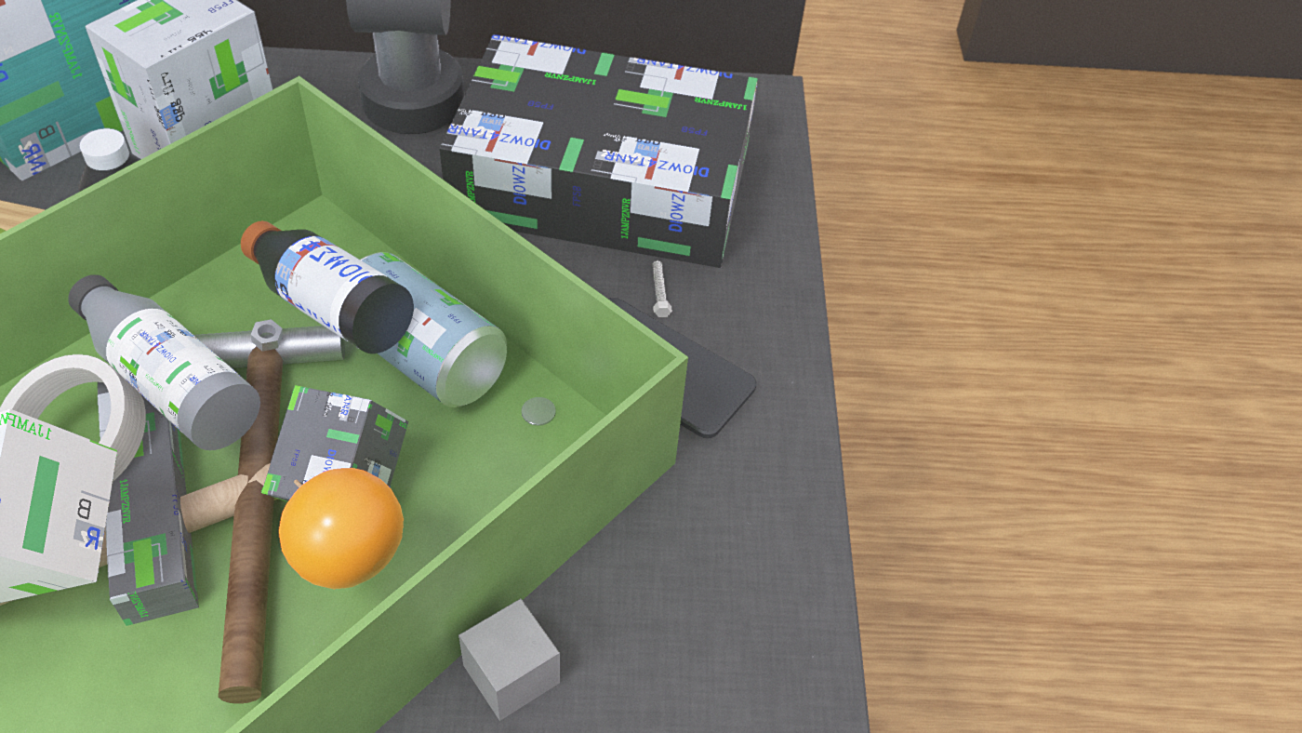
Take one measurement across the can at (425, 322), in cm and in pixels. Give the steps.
Real size ≈ 6.4 cm
Opposite edges: (395, 366), (447, 292)
Apparent size = √((447 − 395)² + (366 − 292)²) = 90 px
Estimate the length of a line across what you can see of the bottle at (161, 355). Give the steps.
Real size ≈ 4.8 cm
Opposite edges: (134, 387), (185, 329)
Apparent size = √((185 − 134)² + (387 − 329)²) = 77 px
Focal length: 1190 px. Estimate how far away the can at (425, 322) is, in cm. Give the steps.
Distance = focal length × real size / apparent size = 1190 × 6.4 / 90 = 84.6 cm
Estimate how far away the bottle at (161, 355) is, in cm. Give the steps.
Distance = focal length × real size / apparent size = 1190 × 4.8 / 77 = 74.2 cm
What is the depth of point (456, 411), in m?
0.872
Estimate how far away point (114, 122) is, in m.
1.038
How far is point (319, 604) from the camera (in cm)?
77.0
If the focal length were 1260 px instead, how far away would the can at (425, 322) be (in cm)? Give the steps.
Distance = focal length × real size / apparent size = 1260 × 6.4 / 90 = 89.6 cm
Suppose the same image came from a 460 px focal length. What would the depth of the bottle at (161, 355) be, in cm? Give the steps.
Distance = focal length × real size / apparent size = 460 × 4.8 / 77 = 28.7 cm
